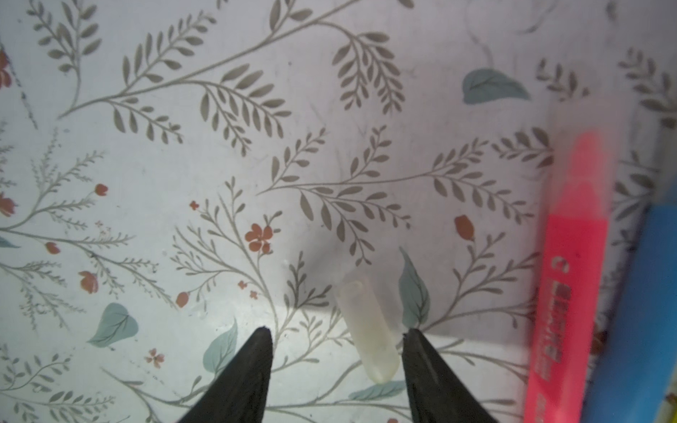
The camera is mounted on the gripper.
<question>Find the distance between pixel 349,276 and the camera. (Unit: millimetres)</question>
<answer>104 millimetres</answer>
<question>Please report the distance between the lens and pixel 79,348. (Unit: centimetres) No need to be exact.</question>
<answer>13 centimetres</answer>
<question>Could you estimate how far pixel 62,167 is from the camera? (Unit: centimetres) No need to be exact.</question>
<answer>11 centimetres</answer>
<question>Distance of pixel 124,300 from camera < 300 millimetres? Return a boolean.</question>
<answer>true</answer>
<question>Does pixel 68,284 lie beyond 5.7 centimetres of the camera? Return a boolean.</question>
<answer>true</answer>
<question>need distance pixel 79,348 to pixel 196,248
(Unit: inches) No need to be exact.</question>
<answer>4 inches</answer>
